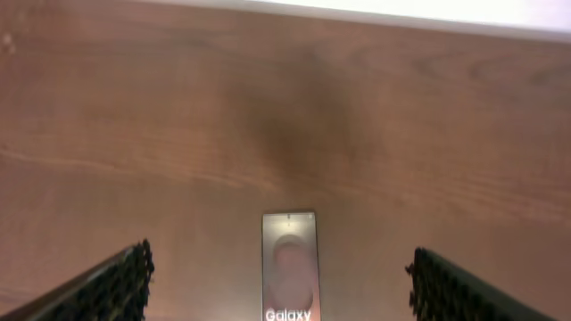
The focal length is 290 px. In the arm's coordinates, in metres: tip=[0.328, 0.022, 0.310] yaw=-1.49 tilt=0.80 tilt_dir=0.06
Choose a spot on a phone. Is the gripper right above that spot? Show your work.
Phone: pixel (290, 267)
Where the gripper would land: (281, 264)
Gap right in the picture ≈ 0.011 m
Gap up in the picture ≈ -0.002 m
Picture right, in the arm's axes = (cos(yaw), sin(yaw)) = (cos(-1.49), sin(-1.49)) = (0.081, -0.997)
Picture up, in the arm's axes = (-sin(yaw), cos(yaw)) = (0.997, 0.081)
Move = gap right × picture right + gap up × picture up = 0.011 × (0.081, -0.997) + (-0.002) × (0.997, 0.081) = (-0.001, -0.011) m
Target = tip + move = (0.328, 0.022) + (-0.001, -0.011) = (0.327, 0.011) m
Length of the move = √((-0.001)² + (-0.011)²) = 0.011 m
Lined up (within 0.02 m)? 0.011 < 0.02, so yes
